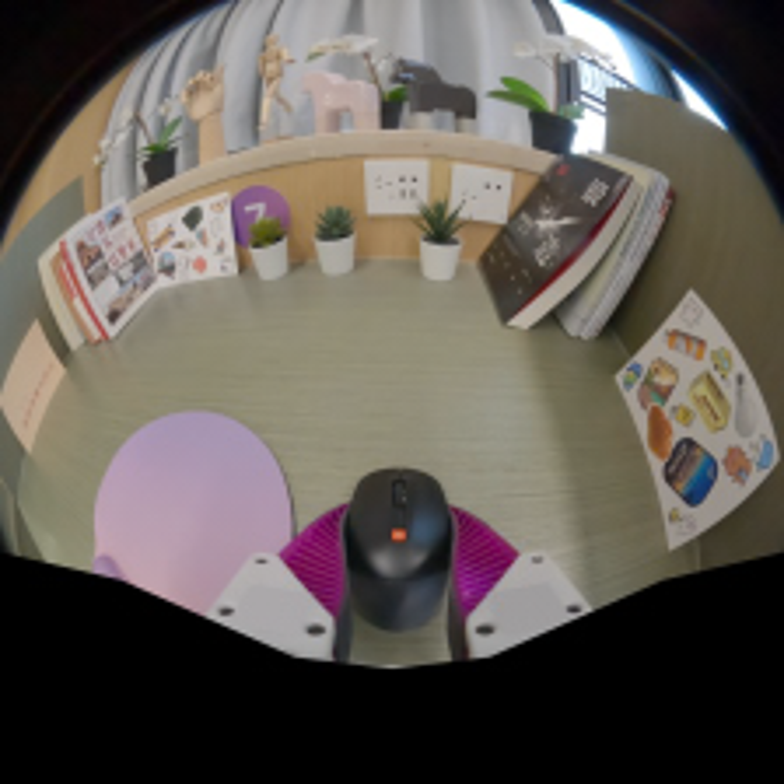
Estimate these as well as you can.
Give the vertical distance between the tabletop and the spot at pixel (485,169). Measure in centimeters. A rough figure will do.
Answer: It's 16 cm up.
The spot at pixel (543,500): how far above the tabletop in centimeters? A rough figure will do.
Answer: It's 0 cm up.
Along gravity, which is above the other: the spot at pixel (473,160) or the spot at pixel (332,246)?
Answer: The spot at pixel (473,160) is higher.
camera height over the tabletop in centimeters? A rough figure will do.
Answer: It's 21 cm up.
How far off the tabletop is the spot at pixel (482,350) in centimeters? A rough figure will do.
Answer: Its height is 0 cm.
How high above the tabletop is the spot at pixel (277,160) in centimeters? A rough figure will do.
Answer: Its height is 18 cm.
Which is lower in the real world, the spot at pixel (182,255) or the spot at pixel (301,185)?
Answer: The spot at pixel (182,255) is lower.
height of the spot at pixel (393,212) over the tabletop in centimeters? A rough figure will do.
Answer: Its height is 8 cm.
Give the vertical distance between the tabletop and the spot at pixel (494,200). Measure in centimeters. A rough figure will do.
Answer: Its height is 11 cm.
